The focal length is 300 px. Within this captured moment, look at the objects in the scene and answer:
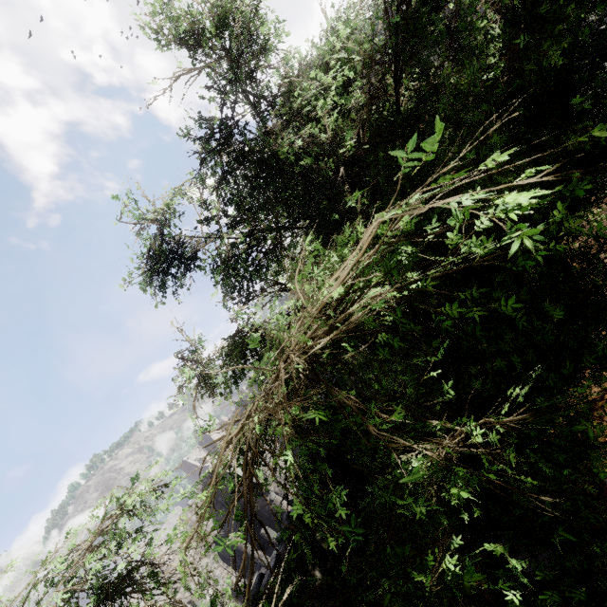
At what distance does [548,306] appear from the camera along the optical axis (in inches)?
81.4

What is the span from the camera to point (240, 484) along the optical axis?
5.43 feet

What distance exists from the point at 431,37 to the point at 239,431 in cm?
424

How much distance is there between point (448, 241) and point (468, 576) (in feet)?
4.91

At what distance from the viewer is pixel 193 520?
22.4m

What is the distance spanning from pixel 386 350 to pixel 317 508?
78cm

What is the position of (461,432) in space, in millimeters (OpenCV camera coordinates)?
(1258, 1031, 2418)

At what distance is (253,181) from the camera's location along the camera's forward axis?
4.28 m

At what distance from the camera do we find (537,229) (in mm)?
911

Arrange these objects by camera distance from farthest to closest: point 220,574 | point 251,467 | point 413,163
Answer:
1. point 220,574
2. point 251,467
3. point 413,163

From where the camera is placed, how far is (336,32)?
5.94 m

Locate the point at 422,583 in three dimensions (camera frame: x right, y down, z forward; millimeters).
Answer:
(2846, 6702, 7258)

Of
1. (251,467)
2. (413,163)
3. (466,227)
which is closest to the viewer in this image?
(413,163)

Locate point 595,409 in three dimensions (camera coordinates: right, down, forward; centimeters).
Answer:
(797, 289, 830)

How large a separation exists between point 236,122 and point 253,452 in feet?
14.5

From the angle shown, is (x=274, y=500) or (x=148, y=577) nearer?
(x=148, y=577)

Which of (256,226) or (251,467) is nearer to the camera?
(251,467)

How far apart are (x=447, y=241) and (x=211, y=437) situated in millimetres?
50438

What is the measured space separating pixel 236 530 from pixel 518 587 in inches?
1070

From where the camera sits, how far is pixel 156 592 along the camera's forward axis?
62.1 feet

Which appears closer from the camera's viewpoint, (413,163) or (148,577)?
(413,163)

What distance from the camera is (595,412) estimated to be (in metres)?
8.29

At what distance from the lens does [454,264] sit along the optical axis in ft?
17.2
